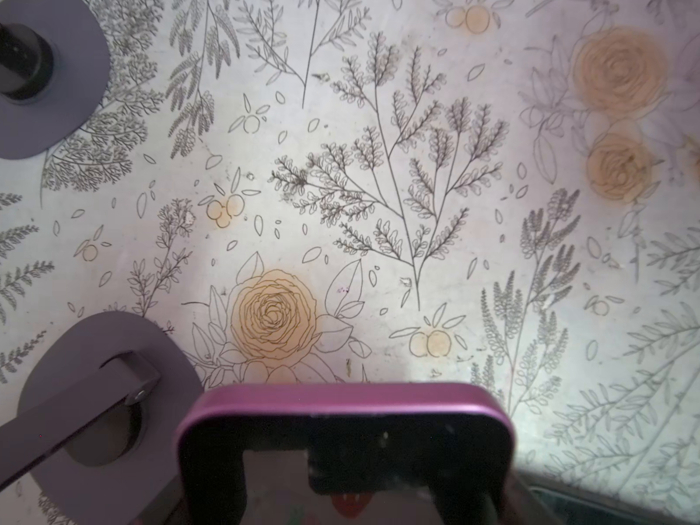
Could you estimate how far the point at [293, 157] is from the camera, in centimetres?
13.8 centimetres from the camera.
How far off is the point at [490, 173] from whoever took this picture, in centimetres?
About 13.2 centimetres.
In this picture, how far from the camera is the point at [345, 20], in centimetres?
The depth is 14.5 centimetres.
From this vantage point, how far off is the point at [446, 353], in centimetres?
The camera is 12.3 centimetres from the point at [446, 353].
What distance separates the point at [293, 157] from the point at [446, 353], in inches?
Around 4.2 inches.
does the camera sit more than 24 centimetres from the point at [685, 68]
nope
